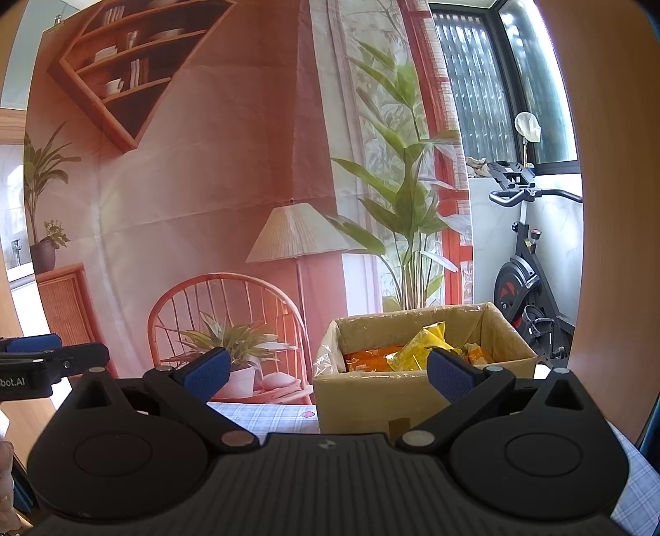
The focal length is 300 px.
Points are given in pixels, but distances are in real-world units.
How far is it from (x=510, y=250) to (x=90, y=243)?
184.3 centimetres

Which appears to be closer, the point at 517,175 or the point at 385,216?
the point at 385,216

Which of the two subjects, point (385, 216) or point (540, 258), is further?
point (540, 258)

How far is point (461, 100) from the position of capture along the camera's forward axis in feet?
5.55

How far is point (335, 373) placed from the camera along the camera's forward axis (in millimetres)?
377

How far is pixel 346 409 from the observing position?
37.1cm

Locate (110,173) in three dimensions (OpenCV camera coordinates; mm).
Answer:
(-518, -233, 577)

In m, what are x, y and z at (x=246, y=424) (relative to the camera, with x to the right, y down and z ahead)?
(-0.176, 0.329, 0.594)

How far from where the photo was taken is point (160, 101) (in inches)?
22.48

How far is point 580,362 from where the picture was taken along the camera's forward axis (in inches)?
20.26

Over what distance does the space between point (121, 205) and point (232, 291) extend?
0.34 metres

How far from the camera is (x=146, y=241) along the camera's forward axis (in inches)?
24.79

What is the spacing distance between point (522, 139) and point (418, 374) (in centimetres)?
193.8

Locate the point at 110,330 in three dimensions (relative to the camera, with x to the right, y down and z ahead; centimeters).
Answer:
(-55.4, 15.0, 63.9)

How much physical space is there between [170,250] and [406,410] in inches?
23.26

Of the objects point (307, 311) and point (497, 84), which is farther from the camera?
point (497, 84)

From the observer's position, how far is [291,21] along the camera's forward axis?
594 millimetres

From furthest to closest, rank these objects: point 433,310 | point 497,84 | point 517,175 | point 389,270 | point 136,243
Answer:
point 497,84 > point 517,175 > point 389,270 > point 136,243 > point 433,310

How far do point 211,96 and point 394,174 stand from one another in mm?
483

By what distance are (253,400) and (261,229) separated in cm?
44.3

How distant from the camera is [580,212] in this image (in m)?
1.08

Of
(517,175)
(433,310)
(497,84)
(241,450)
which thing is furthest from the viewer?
(497,84)

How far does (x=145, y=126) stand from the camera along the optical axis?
1.891 ft
